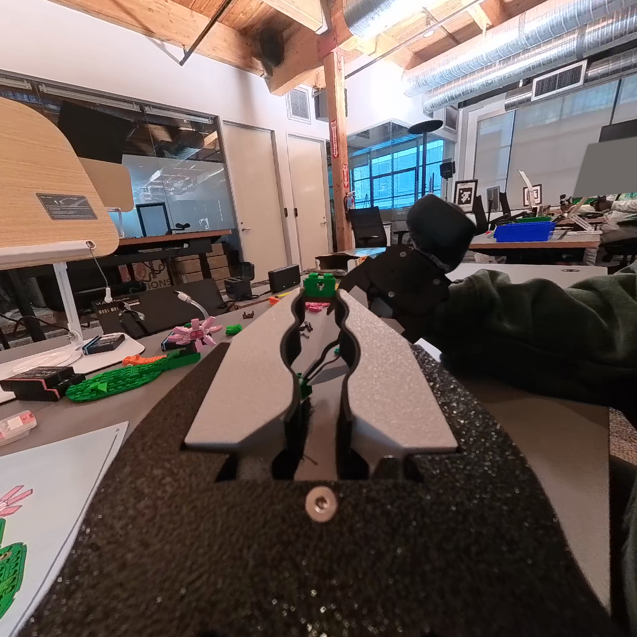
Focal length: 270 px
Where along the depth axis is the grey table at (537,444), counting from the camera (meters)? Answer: 0.192 meters
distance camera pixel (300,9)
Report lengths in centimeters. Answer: 290.2 centimeters
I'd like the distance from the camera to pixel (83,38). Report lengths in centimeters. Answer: 271.4 centimeters
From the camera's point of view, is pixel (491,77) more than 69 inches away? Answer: yes
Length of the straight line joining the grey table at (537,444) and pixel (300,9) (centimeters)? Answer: 440.1 centimeters
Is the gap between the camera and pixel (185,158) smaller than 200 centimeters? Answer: no
